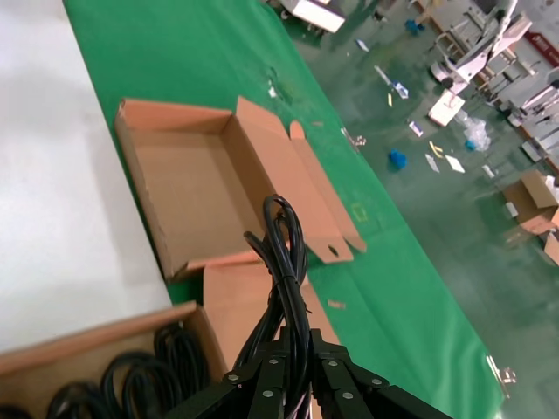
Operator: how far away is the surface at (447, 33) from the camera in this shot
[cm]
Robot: 623.7 cm
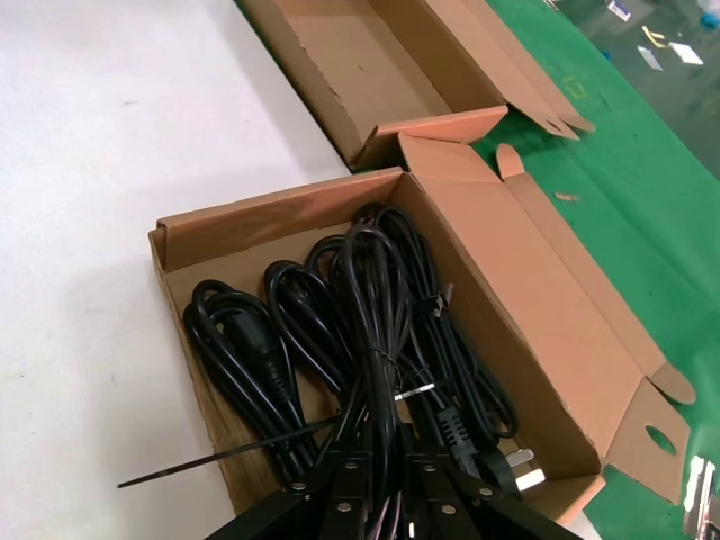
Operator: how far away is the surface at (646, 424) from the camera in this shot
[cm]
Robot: 35.8 cm
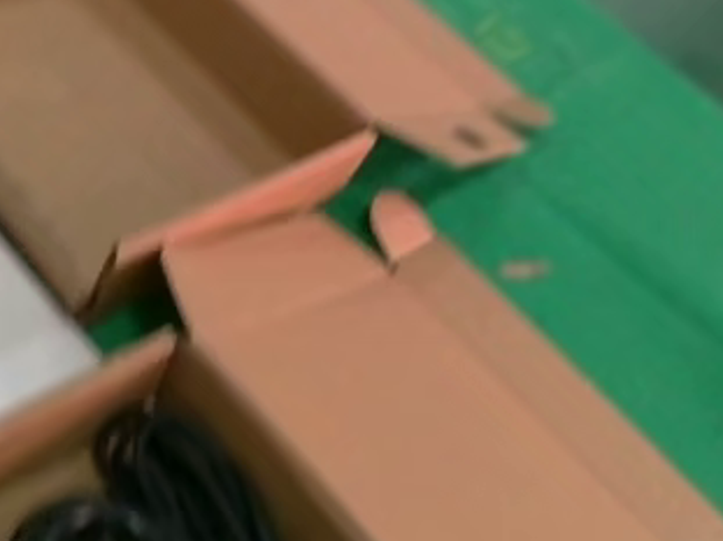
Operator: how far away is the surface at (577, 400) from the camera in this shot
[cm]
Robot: 49.2 cm
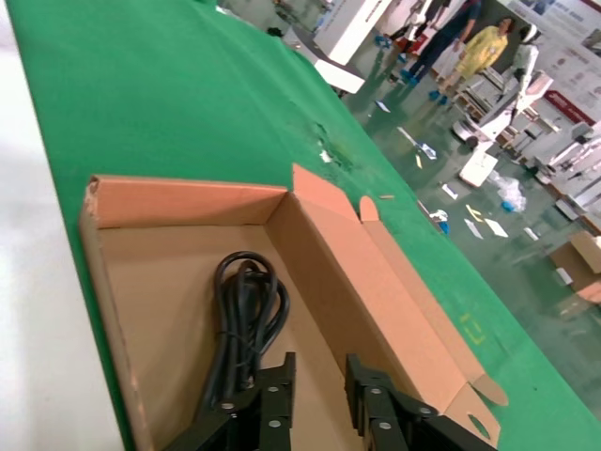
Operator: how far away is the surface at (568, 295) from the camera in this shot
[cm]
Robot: 346.5 cm
